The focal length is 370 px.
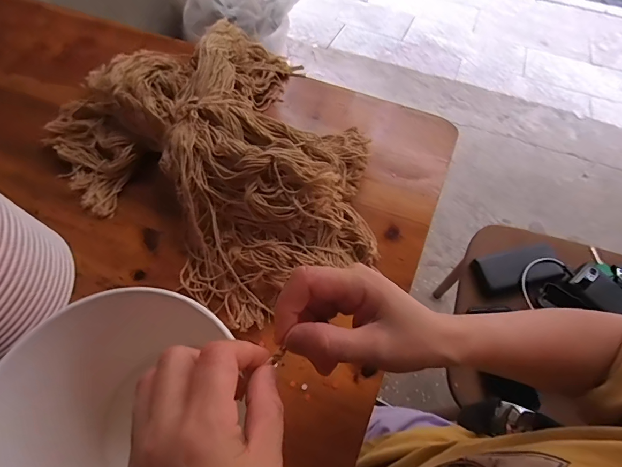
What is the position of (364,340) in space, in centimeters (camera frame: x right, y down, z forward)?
(3.2, 6.5, 22.4)

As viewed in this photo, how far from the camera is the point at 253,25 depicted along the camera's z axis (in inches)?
40.73

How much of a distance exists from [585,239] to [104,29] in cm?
141.8

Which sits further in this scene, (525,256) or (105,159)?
(525,256)

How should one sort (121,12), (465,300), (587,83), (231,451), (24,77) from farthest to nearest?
1. (587,83)
2. (121,12)
3. (465,300)
4. (24,77)
5. (231,451)

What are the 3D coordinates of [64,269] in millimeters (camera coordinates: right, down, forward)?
(-254, 37, 382)

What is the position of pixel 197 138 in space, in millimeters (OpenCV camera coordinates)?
(-118, -99, 387)

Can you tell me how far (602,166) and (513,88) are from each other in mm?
555

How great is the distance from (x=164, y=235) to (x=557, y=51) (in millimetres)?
2163

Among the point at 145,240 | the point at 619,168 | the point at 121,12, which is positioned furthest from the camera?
the point at 619,168

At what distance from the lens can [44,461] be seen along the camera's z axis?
0.795 feet

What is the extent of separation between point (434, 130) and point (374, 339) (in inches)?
13.34

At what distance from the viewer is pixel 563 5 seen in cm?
203.2

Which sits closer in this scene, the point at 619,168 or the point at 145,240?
the point at 145,240

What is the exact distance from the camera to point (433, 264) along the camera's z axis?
3.722 feet

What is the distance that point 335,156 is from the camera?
411 mm

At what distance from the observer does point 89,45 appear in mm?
546

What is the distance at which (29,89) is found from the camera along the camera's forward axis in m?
0.510

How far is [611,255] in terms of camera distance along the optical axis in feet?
2.334

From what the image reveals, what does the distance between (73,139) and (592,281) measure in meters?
0.850

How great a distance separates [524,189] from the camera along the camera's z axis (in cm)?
124.3

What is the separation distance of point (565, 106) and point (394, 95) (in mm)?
823

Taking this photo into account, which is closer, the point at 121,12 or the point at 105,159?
the point at 105,159
